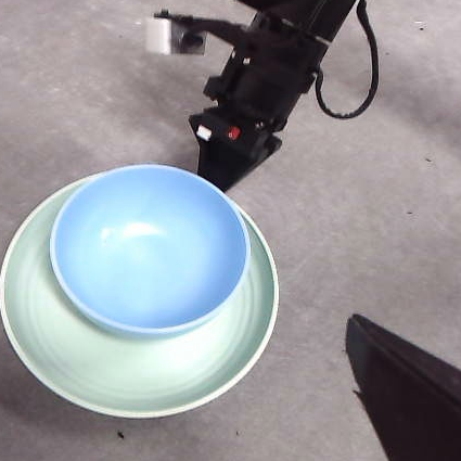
### I need the approach-axis distance from the fingertips to the green plate at (138, 381). [cm]
14.6

### I'd like to know the vertical offset, gripper frame, from my fingers' line to the green plate at (138, 381). [cm]
down by 13.4

### Right or left: which way to slide the gripper toward the blue bowl at (149, 246)?
left

### What lateral offset separates the green plate at (138, 381) from the gripper's fingertips in cm?
left by 1.9

### if the hand moves 10 centimetres straight ahead, does it still fall short of the blue bowl at (149, 246)
Yes

